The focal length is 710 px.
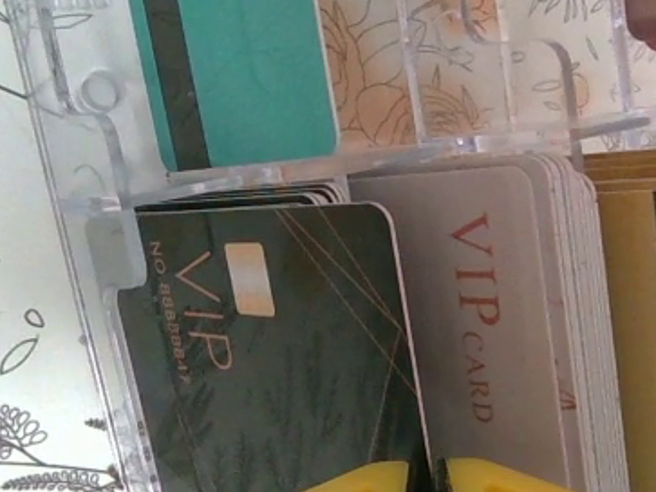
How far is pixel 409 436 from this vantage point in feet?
0.279

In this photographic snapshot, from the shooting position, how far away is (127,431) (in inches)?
5.62

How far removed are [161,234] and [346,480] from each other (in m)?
0.054

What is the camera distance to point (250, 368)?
0.108 metres

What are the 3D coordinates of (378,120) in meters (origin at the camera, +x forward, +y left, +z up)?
(0.163, -0.012, 0.029)

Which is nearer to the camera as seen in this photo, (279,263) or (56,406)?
(279,263)

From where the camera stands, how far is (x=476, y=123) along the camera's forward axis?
17.6cm

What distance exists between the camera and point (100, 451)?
14.1cm

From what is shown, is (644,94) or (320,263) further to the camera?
(644,94)

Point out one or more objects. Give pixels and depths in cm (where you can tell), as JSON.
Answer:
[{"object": "clear slotted rack", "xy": [71, 98]}, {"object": "black VIP card", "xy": [270, 333], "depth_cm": 10.2}]

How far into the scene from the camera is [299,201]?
89mm

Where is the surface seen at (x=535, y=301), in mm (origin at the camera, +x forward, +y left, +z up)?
(78, -23, -6)

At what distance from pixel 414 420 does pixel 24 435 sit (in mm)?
83

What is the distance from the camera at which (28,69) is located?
0.130m

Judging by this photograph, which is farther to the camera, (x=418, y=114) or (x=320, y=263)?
(x=418, y=114)

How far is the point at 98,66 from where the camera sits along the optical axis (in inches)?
5.33

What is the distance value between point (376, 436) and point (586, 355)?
0.028m

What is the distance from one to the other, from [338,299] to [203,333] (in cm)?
3.5
